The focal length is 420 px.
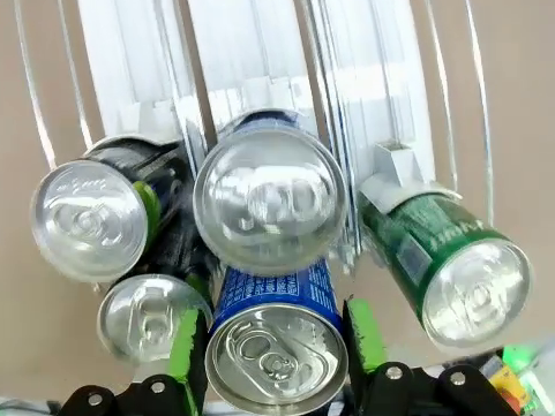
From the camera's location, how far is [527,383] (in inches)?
19.18

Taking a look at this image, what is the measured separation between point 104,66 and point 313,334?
0.216 metres

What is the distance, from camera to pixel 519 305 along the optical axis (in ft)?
0.511

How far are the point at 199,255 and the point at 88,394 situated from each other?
0.102m

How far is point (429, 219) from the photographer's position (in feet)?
0.598

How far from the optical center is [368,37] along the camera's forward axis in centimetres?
24.8

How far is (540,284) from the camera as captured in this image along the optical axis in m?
0.314

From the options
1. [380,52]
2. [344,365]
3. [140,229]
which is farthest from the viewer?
[380,52]

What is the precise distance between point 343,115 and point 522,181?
0.507ft

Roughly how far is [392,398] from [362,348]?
26 millimetres

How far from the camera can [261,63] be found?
9.94 inches

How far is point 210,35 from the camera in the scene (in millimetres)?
246

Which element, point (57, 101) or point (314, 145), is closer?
point (314, 145)

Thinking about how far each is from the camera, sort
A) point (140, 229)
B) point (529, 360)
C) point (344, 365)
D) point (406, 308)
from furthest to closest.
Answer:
point (529, 360) > point (406, 308) > point (140, 229) > point (344, 365)

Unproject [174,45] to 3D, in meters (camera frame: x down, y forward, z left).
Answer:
(-0.104, 0.246, 0.064)

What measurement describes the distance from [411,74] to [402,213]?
106 mm

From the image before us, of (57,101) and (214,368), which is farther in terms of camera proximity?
(57,101)

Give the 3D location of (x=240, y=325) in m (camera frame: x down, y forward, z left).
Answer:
(0.038, 0.132, 0.012)

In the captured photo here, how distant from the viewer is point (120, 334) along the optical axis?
171mm

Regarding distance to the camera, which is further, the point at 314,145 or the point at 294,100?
the point at 294,100

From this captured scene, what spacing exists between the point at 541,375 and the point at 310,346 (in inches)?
21.08

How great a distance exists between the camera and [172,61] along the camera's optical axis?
24.9 cm

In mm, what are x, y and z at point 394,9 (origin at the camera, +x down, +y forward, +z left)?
(-128, 243, -77)
